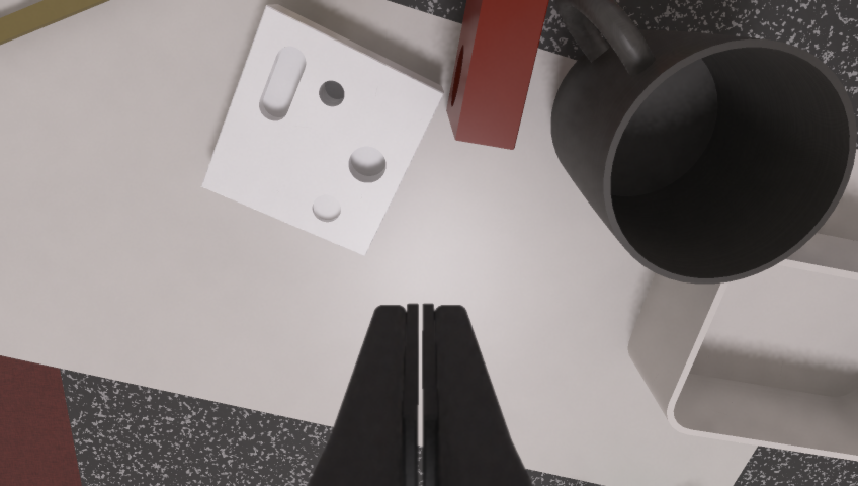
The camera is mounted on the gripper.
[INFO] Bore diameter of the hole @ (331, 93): 0.012 m
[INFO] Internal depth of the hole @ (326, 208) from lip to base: 0.003 m
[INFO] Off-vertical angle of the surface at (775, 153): 1°
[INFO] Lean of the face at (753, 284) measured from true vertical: 90°
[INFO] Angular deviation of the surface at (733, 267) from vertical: 0°
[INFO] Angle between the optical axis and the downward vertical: 23°
